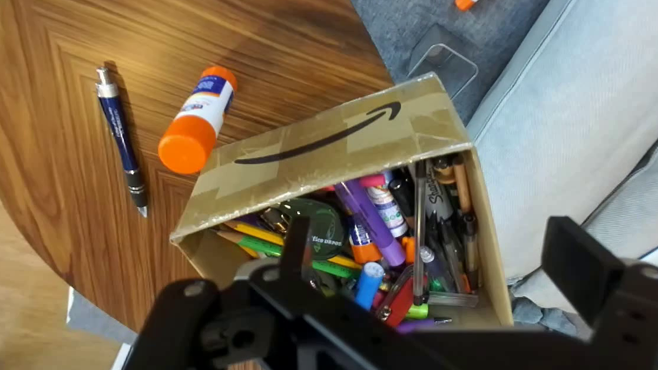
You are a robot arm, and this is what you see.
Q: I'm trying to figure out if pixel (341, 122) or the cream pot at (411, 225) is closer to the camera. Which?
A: No cream pot visible
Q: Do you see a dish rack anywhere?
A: No
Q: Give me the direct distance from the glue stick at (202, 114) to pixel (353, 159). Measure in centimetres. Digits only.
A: 9.5
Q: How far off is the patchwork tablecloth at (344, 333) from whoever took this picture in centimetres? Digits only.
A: Can't see any patchwork tablecloth
